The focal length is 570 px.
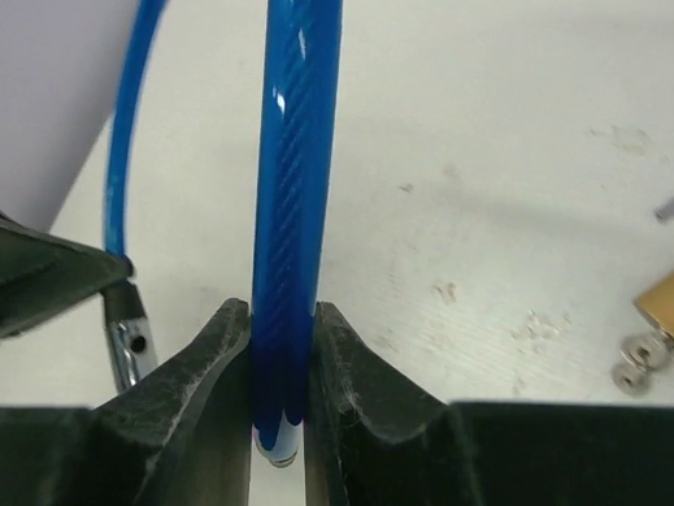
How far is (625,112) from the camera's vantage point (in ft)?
1.33

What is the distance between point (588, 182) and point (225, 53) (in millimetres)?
424

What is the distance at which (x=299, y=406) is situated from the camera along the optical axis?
117 millimetres

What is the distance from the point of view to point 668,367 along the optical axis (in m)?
0.34

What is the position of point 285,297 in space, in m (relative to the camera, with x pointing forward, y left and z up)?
(0.107, 0.010, -0.008)

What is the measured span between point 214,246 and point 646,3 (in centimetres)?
40.6

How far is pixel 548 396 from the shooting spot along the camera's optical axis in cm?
36.5

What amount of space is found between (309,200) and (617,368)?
317 millimetres

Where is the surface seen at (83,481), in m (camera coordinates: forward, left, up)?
(0.031, 0.014, -0.013)

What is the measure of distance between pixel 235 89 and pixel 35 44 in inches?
10.64

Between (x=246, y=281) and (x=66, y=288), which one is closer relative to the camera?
(x=66, y=288)

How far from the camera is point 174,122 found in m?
0.64

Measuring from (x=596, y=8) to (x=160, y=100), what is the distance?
18.57 inches

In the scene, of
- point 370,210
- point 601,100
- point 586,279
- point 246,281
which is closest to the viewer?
point 586,279

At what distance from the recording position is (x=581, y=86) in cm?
42.6

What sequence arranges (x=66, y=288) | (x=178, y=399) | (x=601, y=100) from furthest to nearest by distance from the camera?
1. (x=601, y=100)
2. (x=66, y=288)
3. (x=178, y=399)

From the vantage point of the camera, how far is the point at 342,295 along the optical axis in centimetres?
46.1

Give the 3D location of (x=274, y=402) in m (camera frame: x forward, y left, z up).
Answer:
(0.115, 0.013, -0.031)

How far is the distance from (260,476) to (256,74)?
0.40 m

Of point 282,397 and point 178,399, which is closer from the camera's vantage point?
point 178,399

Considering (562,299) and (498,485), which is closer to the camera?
(498,485)

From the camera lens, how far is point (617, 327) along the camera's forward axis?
363 mm

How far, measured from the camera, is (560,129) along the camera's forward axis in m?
0.42
